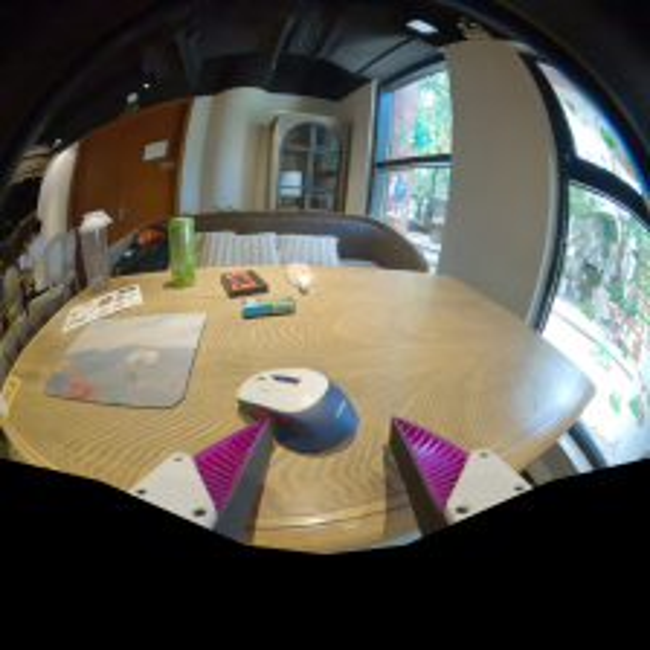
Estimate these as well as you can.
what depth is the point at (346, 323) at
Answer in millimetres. 392 mm
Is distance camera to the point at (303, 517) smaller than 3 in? no
